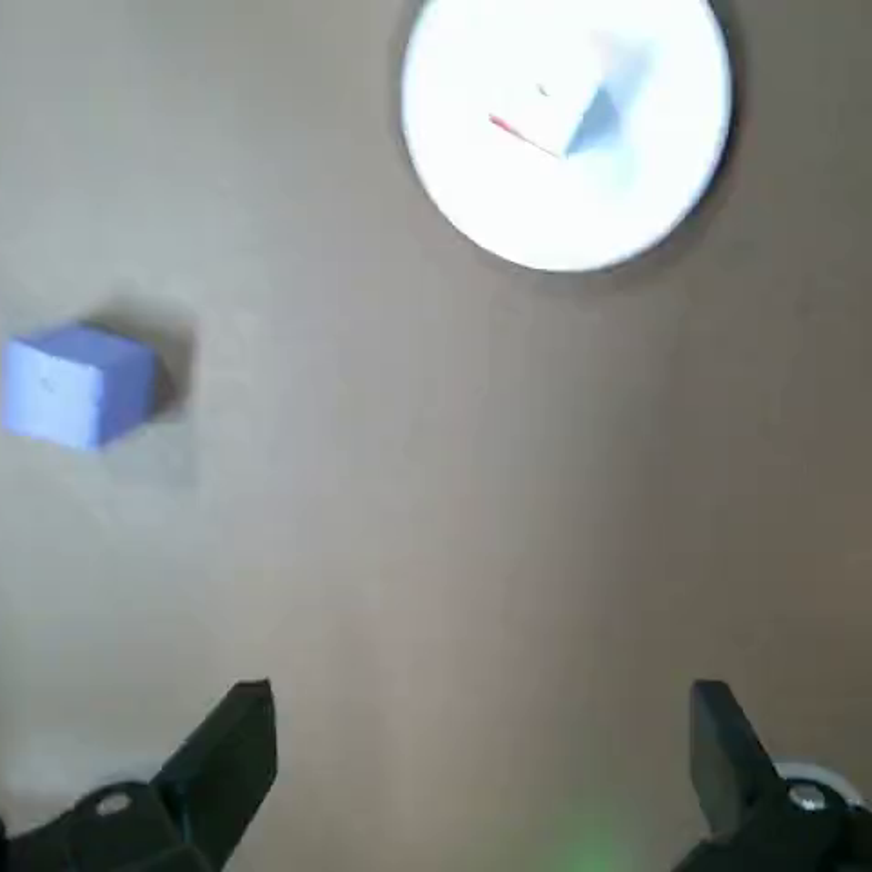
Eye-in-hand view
Would you say the purple block at (77, 387) is left or right of the gripper?
Answer: Left
Tell me whether the jaws would still fall short of the purple block at (77, 387) once pushed 12cm along their axis. Reply YES or NO.
Answer: YES
In the gripper's frame of reference, is the purple block at (77, 387) up or down from the jaws' axis, and how much?
Answer: Up: 5.4cm
